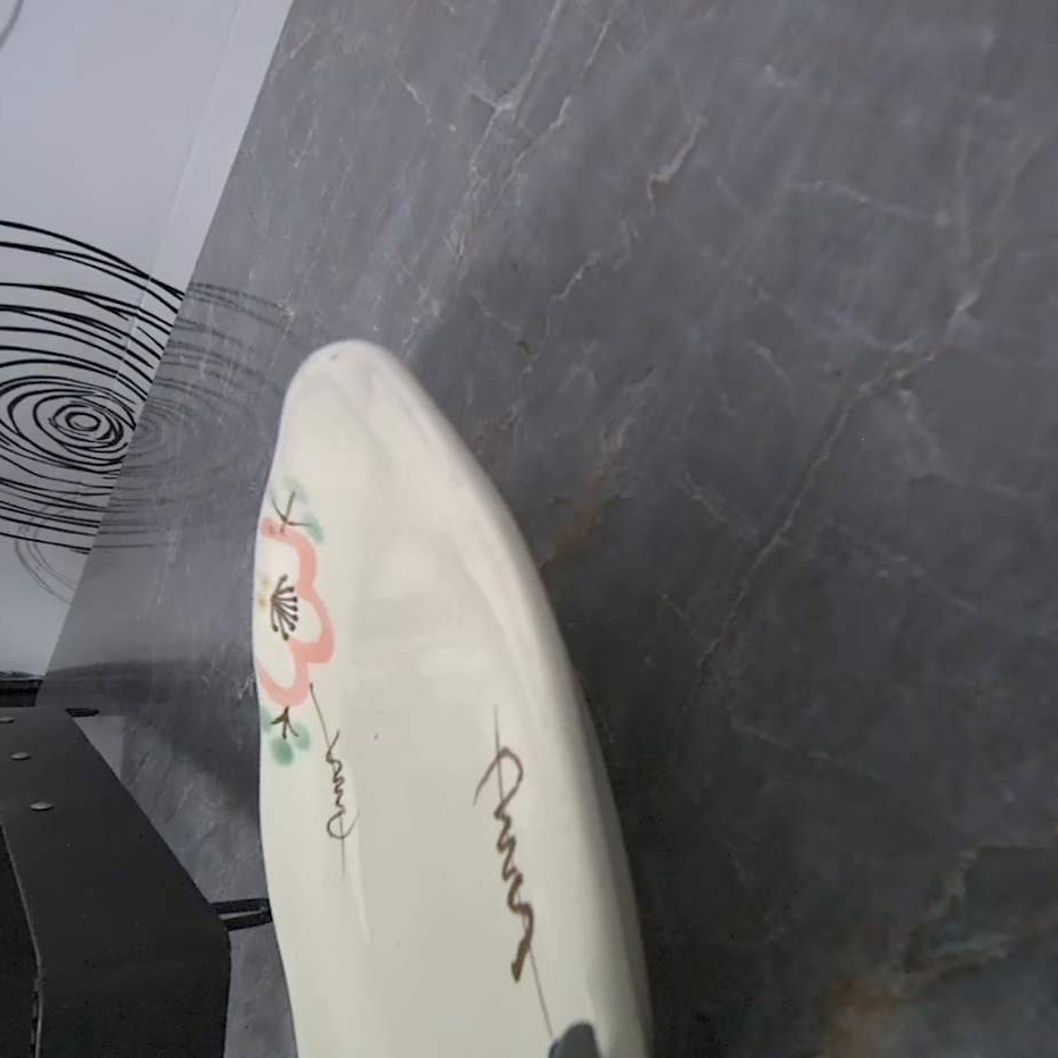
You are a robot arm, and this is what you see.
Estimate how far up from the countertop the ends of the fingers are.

3.5 cm

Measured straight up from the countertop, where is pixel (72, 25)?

5.6 cm

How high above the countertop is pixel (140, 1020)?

4.7 cm

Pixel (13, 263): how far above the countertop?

6.4 cm

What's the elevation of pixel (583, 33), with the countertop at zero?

0.0 cm

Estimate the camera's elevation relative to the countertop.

10.2 cm

